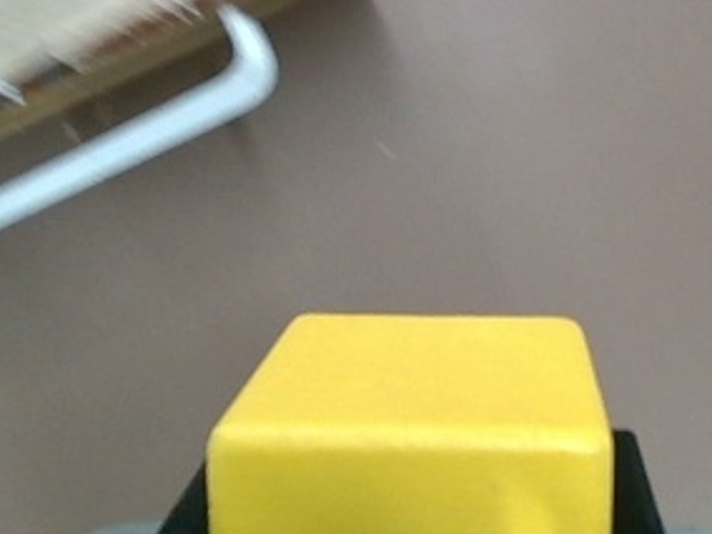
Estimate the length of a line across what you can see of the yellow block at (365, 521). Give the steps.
Actual size ≈ 4.9 cm
Endpoints: (211, 521), (607, 521)
Size in the image = 607 − 211 = 396 px
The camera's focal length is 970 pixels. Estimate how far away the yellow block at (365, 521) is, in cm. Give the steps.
Depth = focal length × actual size / size in the image = 970 × 4.9 / 396 = 12.0 cm
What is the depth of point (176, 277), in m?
0.519
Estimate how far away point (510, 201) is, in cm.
54.8
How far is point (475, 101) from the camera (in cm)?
54.5
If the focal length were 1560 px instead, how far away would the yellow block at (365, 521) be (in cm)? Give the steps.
Depth = focal length × actual size / size in the image = 1560 × 4.9 / 396 = 19.3 cm
